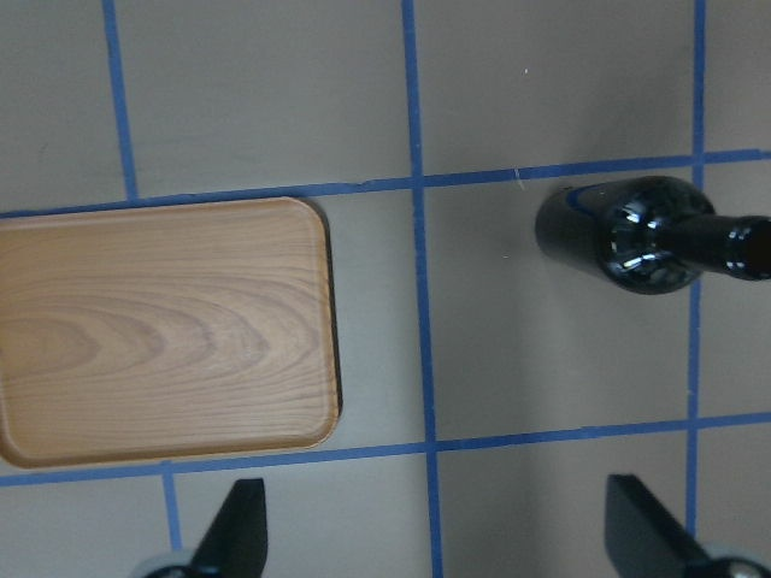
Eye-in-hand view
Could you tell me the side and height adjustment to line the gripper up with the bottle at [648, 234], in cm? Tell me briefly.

Roughly 13.6 centimetres right and 7.2 centimetres up.

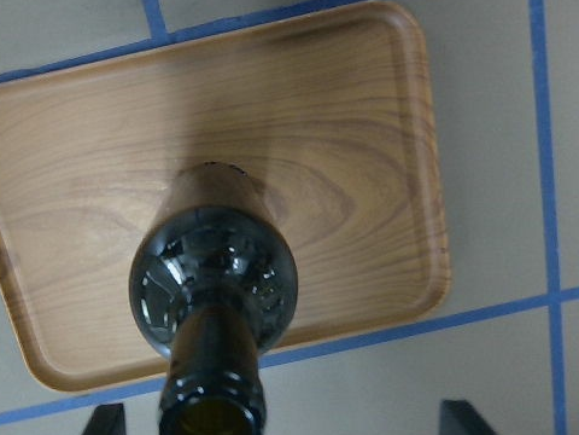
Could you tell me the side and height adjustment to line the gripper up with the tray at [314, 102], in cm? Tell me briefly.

Roughly 3.8 centimetres right and 11.1 centimetres up.

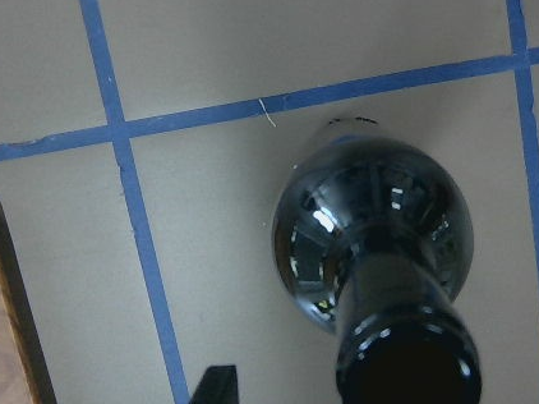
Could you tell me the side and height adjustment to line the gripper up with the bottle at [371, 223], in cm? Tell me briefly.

Roughly 0.7 centimetres left and 3.8 centimetres up.

